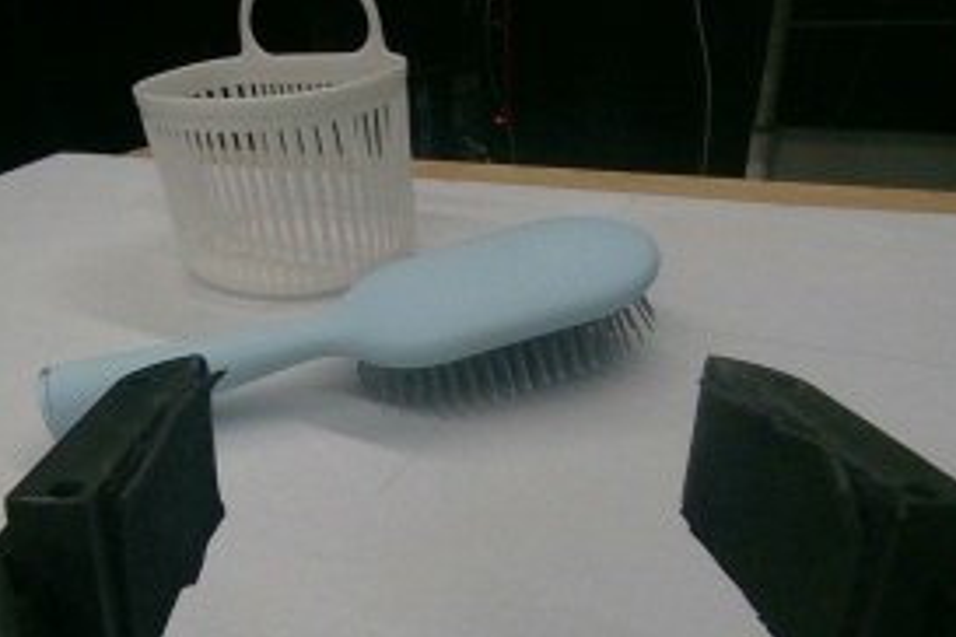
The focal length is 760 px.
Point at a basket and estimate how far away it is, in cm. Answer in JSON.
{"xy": [274, 131], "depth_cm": 31.2}
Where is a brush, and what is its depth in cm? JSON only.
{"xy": [509, 309], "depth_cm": 24.9}
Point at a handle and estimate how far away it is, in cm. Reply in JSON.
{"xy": [372, 47], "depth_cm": 35.8}
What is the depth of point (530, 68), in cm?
178.1
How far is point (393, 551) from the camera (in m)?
0.214
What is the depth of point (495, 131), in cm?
192.4
